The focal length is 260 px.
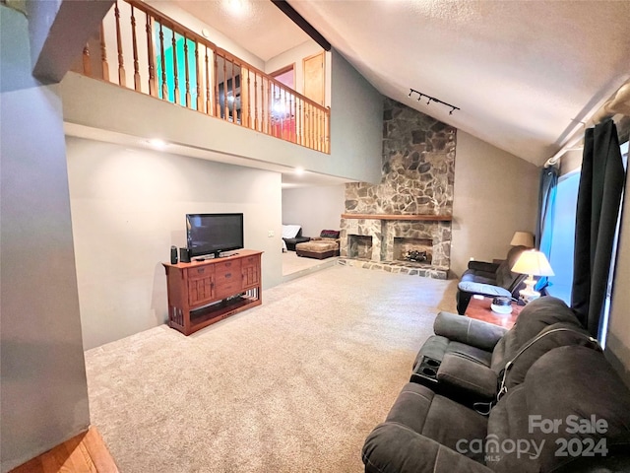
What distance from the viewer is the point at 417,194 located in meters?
6.33

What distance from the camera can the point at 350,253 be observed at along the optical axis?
7250 mm

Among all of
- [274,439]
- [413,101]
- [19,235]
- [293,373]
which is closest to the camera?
[19,235]

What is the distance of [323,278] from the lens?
18.6ft

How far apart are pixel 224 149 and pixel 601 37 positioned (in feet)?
9.74

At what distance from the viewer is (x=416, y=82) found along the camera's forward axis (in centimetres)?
364

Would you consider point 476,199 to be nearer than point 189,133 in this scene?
No

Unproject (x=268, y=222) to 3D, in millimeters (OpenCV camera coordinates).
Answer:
(-852, -260, 4820)

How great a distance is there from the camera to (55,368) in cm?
124

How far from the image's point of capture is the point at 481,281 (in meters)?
4.24

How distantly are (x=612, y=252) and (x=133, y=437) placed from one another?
313 cm

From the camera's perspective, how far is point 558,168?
3674 millimetres

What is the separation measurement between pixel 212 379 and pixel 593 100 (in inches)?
139

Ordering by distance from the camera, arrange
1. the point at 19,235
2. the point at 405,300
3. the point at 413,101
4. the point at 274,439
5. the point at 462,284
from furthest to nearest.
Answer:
the point at 413,101 → the point at 405,300 → the point at 462,284 → the point at 274,439 → the point at 19,235

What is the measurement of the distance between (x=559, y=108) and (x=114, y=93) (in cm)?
364

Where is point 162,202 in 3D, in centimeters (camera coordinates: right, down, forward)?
(-190, -42, 330)

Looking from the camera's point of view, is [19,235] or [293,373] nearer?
[19,235]

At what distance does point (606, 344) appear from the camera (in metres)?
1.46

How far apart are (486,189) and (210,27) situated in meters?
6.27

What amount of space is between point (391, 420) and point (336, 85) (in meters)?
5.34

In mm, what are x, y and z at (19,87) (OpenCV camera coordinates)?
(-1243, -627, 1112)

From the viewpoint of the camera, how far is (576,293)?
1696 millimetres

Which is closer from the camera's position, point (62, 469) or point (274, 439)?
point (62, 469)
